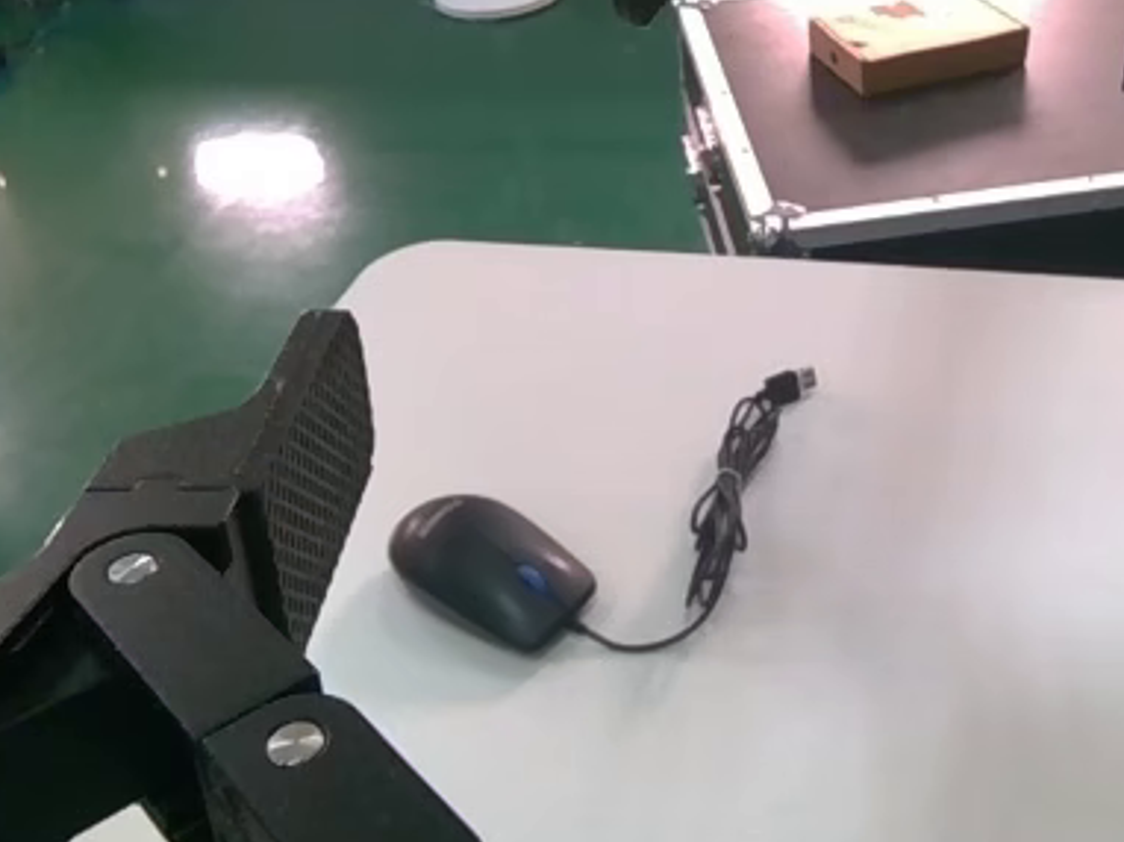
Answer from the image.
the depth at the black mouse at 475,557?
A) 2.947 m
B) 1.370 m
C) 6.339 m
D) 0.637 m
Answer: D)
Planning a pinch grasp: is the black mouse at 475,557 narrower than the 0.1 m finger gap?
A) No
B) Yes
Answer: B)
